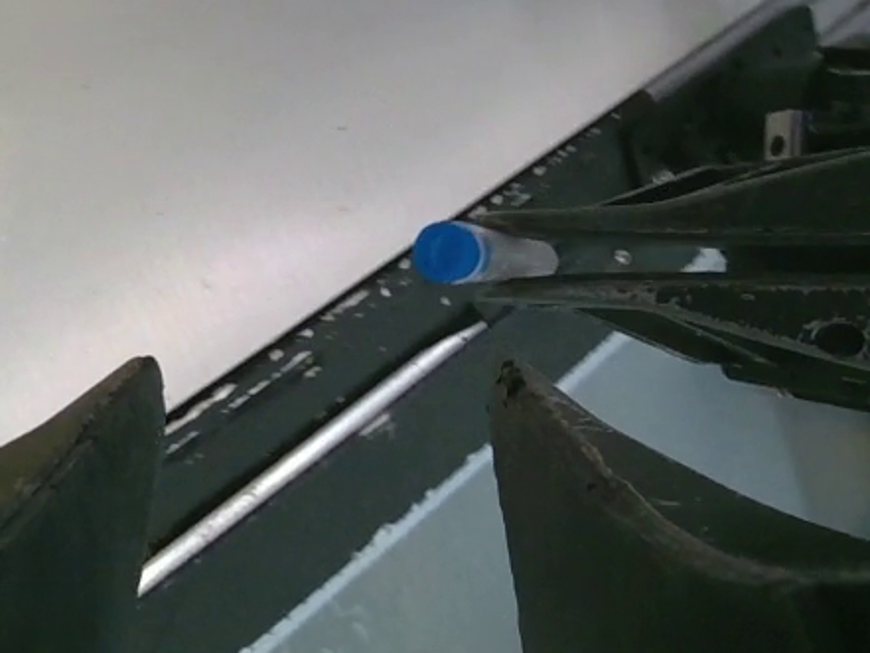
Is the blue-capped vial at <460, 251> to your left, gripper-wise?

No

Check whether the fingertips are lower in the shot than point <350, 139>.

Yes

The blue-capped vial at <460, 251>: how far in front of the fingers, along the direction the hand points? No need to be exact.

4 cm

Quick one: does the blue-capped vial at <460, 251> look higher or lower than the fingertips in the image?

Higher

